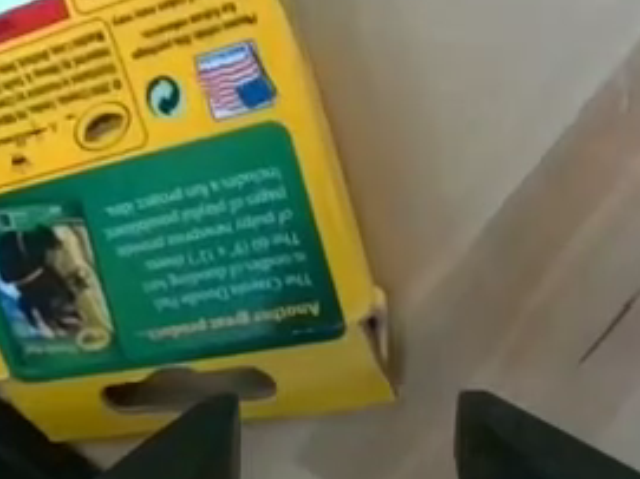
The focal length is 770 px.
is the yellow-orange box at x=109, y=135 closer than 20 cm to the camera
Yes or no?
Yes.

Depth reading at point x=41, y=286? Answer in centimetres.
12.3 cm from the camera.

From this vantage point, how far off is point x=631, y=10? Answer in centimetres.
10.2 cm or so.

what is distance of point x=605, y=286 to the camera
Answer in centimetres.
About 11.5 cm.

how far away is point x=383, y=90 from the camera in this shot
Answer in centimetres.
The depth is 11.2 cm.

